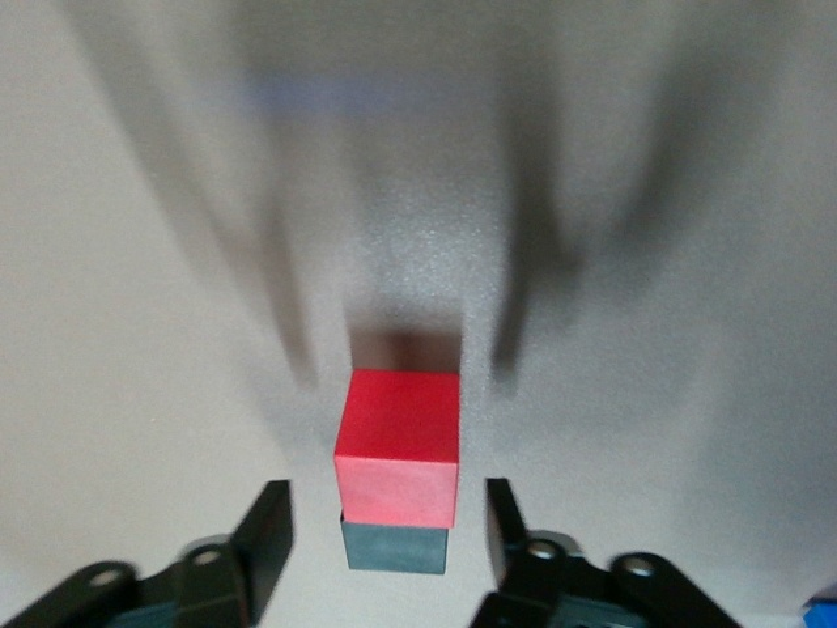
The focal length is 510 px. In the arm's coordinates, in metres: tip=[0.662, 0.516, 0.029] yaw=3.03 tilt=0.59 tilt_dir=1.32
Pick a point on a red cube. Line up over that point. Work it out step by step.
Red cube: at (395, 438)
Going straight down, the gripper lands at: (388, 500)
Offset right in the picture ≈ 0.003 m
Offset up in the picture ≈ 0.029 m
Picture right, in the arm's axes = (cos(yaw), sin(yaw)) = (cos(3.03), sin(3.03)) = (-0.994, 0.111)
Picture up, in the arm's axes = (-sin(yaw), cos(yaw)) = (-0.111, -0.994)
Move = offset right × picture right + offset up × picture up = 0.003 × (-0.994, 0.111) + 0.029 × (-0.111, -0.994) = (-0.006, -0.028) m
Goal = tip + move = (0.662, 0.516) + (-0.006, -0.028) = (0.656, 0.488) m
Length of the move = √((-0.006)² + (-0.028)²) = 0.029 m
Lined up already (within 0.02 m)? 0.029 ≥ 0.02, so no
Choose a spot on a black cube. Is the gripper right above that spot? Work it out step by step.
Black cube: at (395, 547)
Going straight down, the gripper lands at: (388, 500)
Offset right in the picture ≈ 0.002 m
Offset up in the picture ≈ -0.018 m
Picture right, in the arm's axes = (cos(yaw), sin(yaw)) = (cos(3.03), sin(3.03)) = (-0.994, 0.111)
Picture up, in the arm's axes = (-sin(yaw), cos(yaw)) = (-0.111, -0.994)
Move = offset right × picture right + offset up × picture up = 0.002 × (-0.994, 0.111) + (-0.018) × (-0.111, -0.994) = (0.000, 0.018) m
Goal = tip + move = (0.662, 0.516) + (0.000, 0.018) = (0.662, 0.534) m
Length of the move = √(0.000² + 0.018²) = 0.018 m
Lined up (within 0.02 m)? 0.018 < 0.02, so yes
